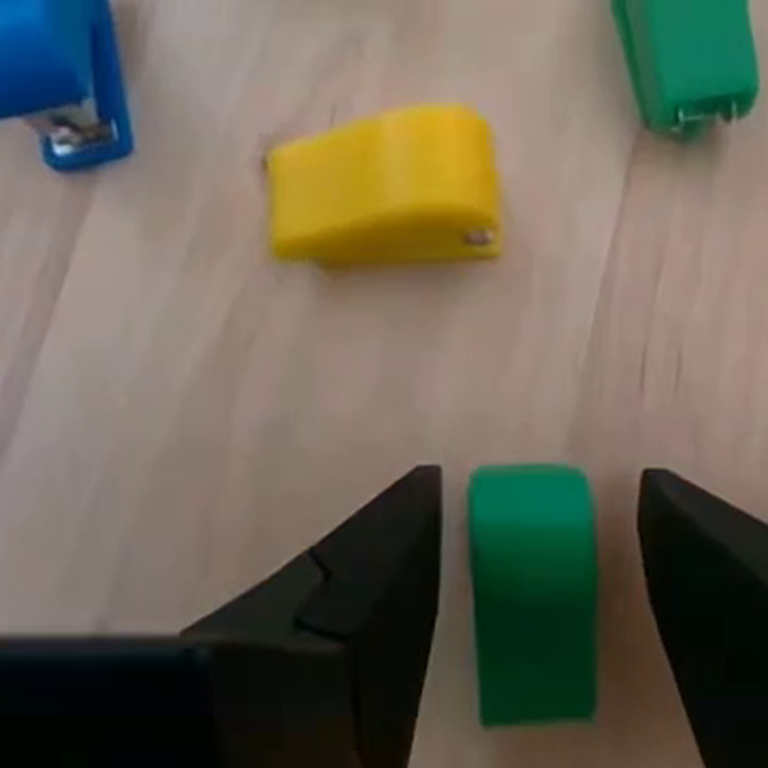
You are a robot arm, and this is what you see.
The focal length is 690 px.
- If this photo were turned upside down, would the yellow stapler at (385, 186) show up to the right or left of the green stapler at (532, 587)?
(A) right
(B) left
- (A) right
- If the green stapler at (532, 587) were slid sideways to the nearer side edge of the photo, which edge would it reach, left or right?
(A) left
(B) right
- (B) right
